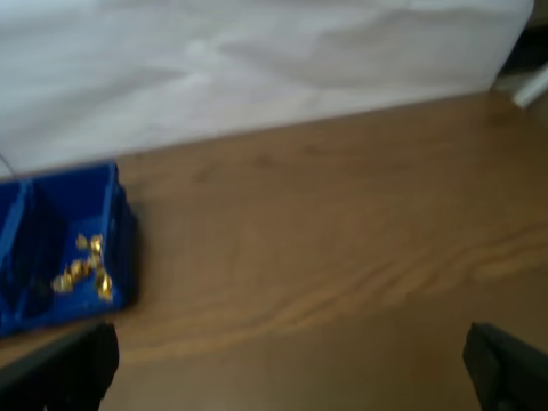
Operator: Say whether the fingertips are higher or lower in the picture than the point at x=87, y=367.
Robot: higher
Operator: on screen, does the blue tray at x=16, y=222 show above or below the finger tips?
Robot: above
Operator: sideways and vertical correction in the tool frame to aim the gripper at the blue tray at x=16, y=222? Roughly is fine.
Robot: left by 11 inches and down by 4 inches
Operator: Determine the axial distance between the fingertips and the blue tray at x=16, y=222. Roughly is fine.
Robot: 9 inches
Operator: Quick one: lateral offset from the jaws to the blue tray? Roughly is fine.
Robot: left by 11 inches
